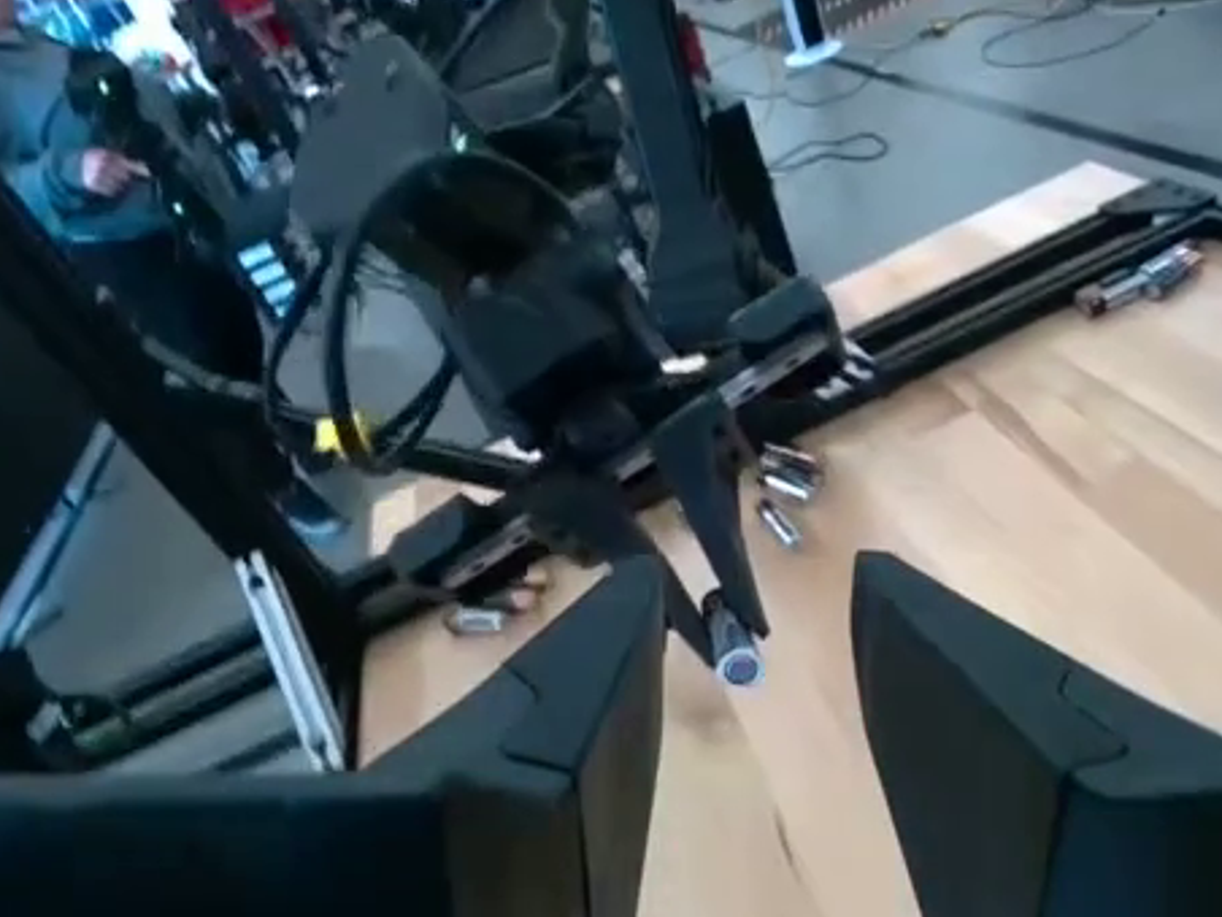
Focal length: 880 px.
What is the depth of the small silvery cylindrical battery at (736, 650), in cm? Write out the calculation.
Actual size ≈ 2.4 cm
Edge pixels: (732, 613), (741, 685)
Size in pixels = √((741 − 732)² + (685 − 613)²) = 73 px
Distance from the camera = focal length × actual size / size in pixels = 880 × 2.4 / 73 = 28.9 cm
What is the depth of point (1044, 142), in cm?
293.1
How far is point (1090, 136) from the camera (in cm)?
285.7
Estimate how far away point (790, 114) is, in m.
4.03
